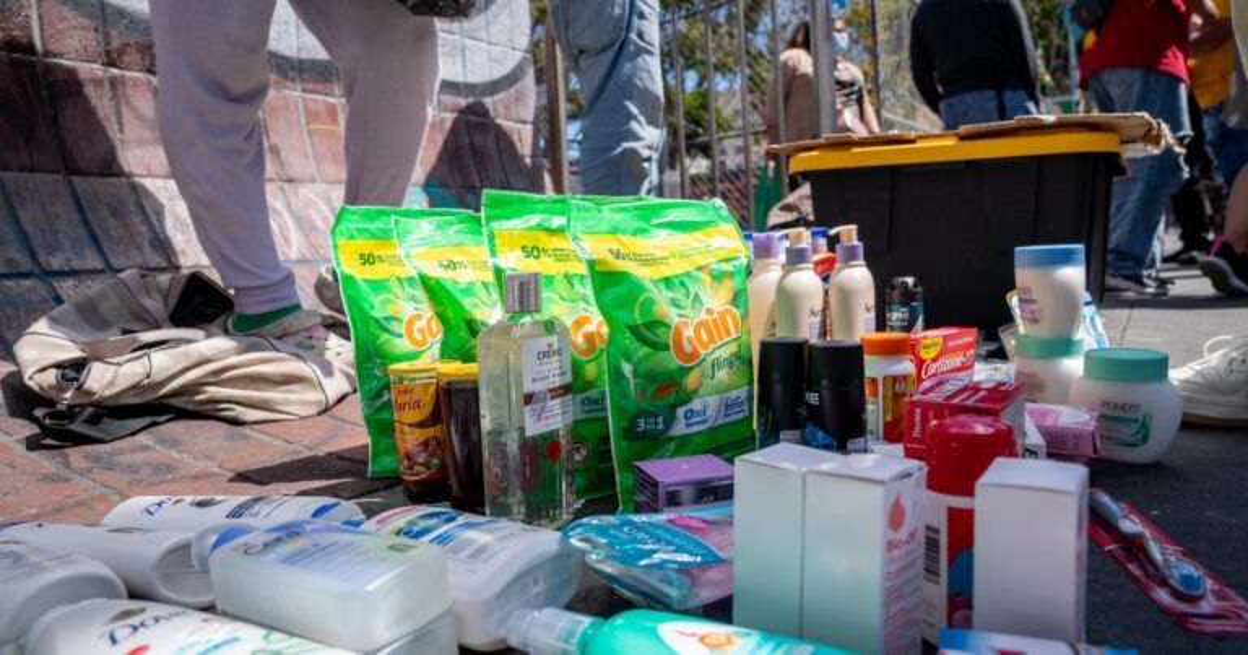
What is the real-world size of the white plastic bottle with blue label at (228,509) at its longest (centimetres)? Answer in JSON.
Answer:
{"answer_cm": 23.1}
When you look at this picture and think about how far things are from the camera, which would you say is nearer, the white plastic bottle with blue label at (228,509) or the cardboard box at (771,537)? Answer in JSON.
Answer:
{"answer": "cardboard box"}
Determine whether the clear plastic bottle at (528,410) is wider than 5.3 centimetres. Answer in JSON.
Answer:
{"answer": true}
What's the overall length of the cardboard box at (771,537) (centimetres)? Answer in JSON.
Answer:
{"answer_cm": 13.7}
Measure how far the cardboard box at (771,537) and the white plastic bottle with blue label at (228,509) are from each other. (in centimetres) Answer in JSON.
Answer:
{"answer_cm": 50.2}
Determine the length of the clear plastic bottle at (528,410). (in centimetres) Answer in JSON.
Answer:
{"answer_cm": 23.9}
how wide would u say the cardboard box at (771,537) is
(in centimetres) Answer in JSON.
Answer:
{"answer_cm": 4.9}
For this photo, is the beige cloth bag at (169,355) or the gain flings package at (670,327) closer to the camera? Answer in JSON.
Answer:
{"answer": "gain flings package"}
